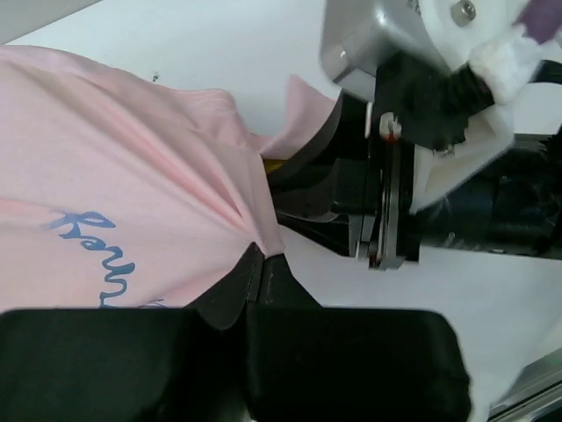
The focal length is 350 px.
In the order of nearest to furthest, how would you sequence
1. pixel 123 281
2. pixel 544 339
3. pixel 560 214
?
pixel 560 214 < pixel 123 281 < pixel 544 339

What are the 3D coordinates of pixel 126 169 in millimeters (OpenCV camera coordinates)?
(-88, -26, 195)

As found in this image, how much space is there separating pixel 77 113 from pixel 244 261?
0.520ft

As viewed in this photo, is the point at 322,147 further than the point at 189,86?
No

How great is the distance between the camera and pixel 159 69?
47.3cm

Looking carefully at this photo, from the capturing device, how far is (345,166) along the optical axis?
13.7 centimetres

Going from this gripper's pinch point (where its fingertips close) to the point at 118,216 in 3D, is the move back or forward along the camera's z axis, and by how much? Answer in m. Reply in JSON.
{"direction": "forward", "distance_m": 0.050}

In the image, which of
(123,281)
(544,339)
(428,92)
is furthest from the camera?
(544,339)

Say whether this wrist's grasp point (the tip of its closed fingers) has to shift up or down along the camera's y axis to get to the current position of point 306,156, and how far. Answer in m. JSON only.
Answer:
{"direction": "up", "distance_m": 0.047}

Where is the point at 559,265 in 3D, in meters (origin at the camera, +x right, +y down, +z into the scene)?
(0.355, 0.064, 0.435)

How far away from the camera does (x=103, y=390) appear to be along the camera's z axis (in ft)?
0.095

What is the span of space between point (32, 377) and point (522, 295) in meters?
0.525

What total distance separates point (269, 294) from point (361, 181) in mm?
67

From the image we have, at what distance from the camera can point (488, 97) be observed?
8.7 centimetres

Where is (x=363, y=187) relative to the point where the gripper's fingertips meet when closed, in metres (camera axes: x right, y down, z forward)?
(0.038, -0.027, -0.014)

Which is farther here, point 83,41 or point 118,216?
point 83,41

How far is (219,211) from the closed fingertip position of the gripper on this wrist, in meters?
0.043

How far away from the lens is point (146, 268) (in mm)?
196

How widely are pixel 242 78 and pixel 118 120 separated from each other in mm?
302

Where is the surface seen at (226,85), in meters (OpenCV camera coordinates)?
(-0.075, -0.176, 0.468)

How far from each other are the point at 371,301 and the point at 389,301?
0.023 metres

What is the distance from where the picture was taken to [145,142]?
194 mm

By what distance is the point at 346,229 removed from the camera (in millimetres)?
204

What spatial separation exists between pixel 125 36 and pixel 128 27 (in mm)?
14

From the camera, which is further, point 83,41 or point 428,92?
point 83,41

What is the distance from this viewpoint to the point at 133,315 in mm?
33

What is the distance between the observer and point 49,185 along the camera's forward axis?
0.668 feet
